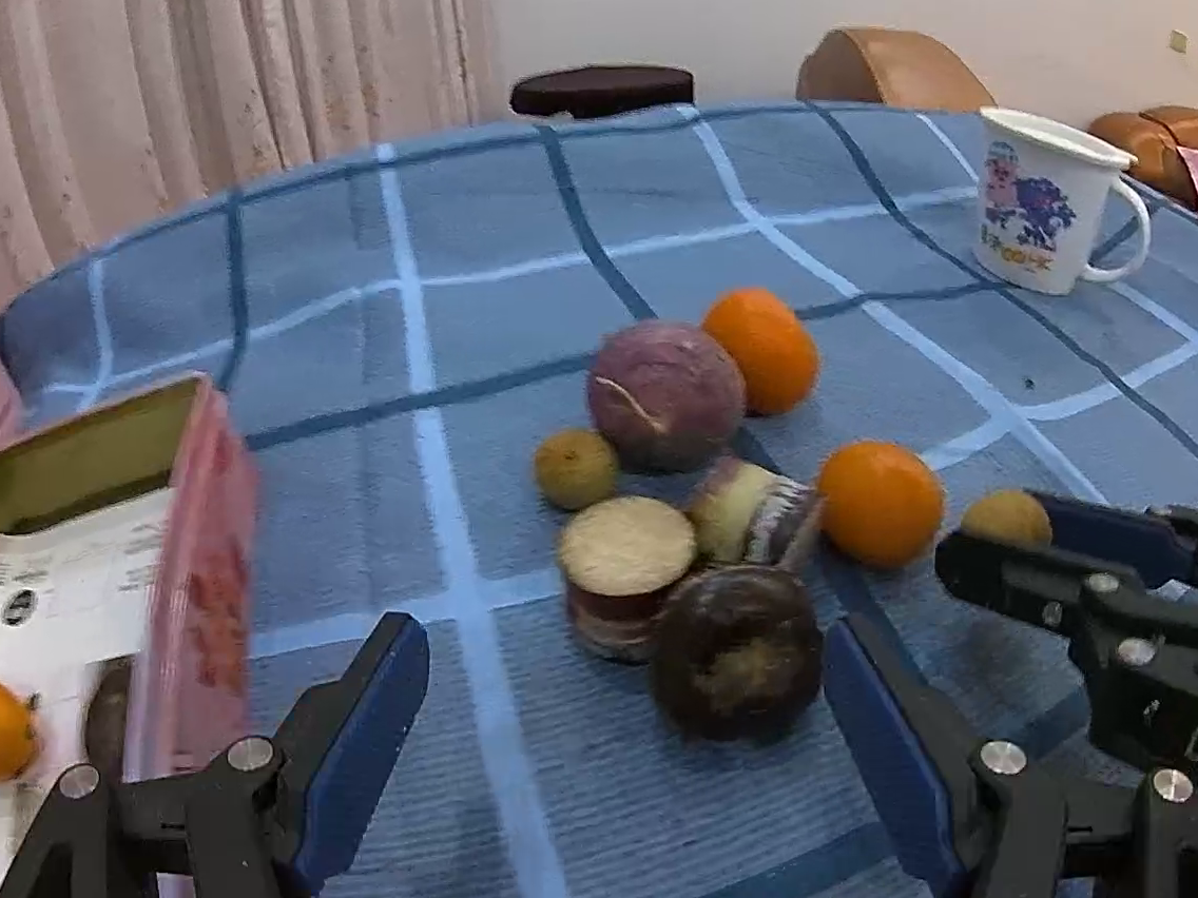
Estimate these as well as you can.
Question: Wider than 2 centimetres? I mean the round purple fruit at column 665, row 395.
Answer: Yep

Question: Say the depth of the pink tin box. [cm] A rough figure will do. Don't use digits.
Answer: Fifteen centimetres

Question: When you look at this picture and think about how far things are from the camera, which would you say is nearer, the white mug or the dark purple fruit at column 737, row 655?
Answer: The dark purple fruit

